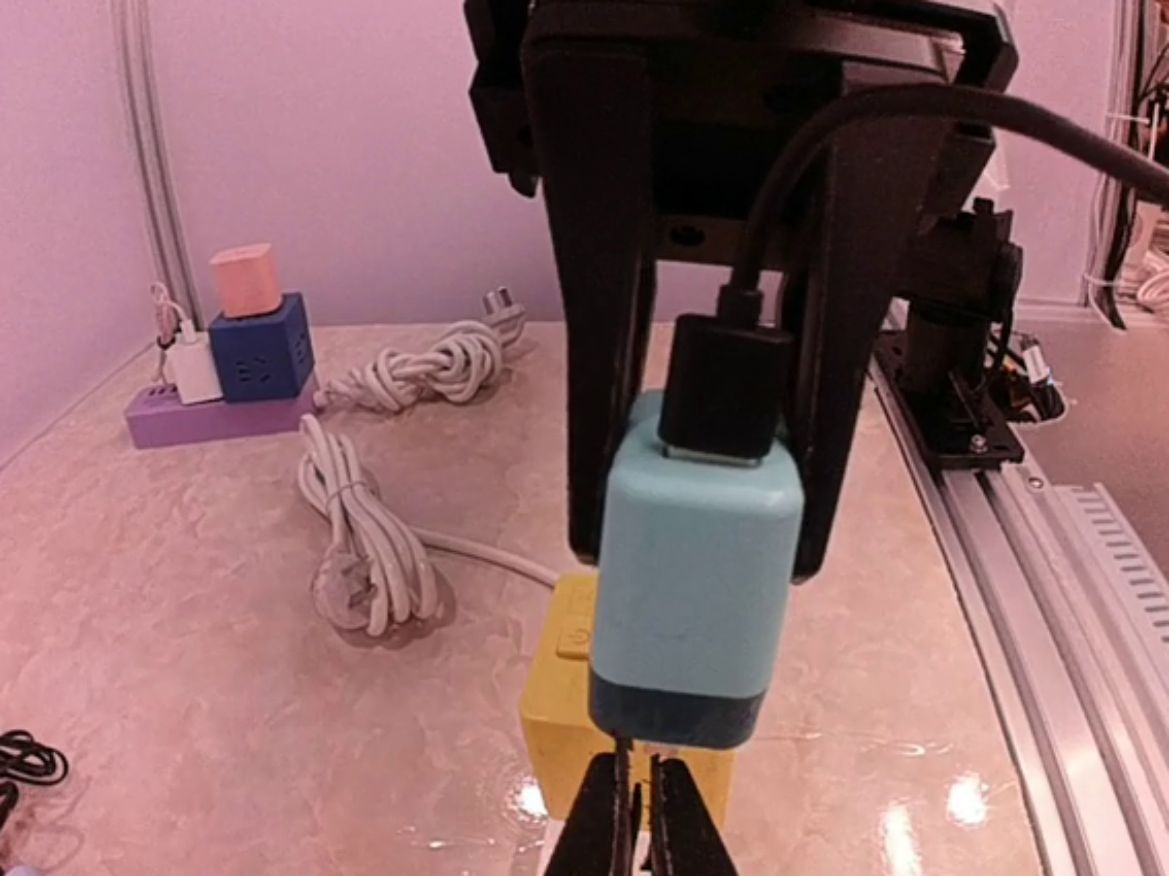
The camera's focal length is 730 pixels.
If this shot were displayed mirrored, like a selfie preview, is the purple strip on the right or left of the black connector?

right

If your gaze crosses the photo side to side and lands on the black connector earlier than the purple strip, which edge is it heading toward, left or right?

left

If this scene were split into depth-ordered layers for compositing, would the layer for the teal adapter sit above the layer for the yellow cube at <555, 697>?

yes

